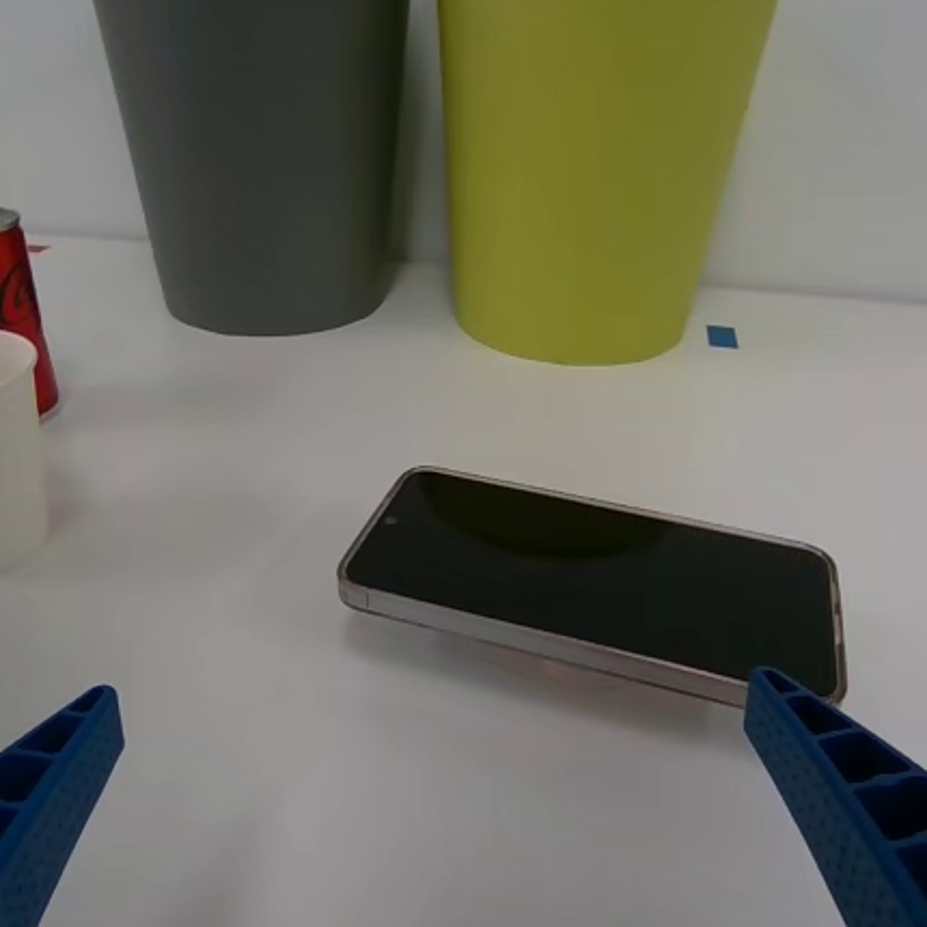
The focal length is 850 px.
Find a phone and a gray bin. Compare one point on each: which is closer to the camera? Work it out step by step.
Phone: at (706, 611), depth ≈ 27.3 cm
Gray bin: at (259, 117), depth ≈ 47.4 cm
Comparison: 27.3 < 47.4
Closer to the camera: phone
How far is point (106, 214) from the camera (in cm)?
72.3
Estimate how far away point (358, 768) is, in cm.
26.3
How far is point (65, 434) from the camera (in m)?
0.438
